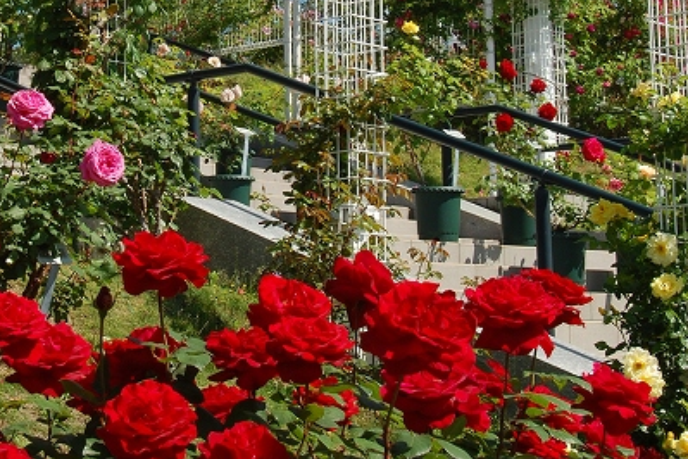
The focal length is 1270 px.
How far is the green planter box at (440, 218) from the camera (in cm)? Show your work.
Endpoints: (437, 186), (437, 242)
Real size ≈ 32.1 cm
Size in the image = 242 − 186 = 56 px
Depth = focal length × real size / size in the image = 1270 × 32.1 / 56 = 728.0 cm
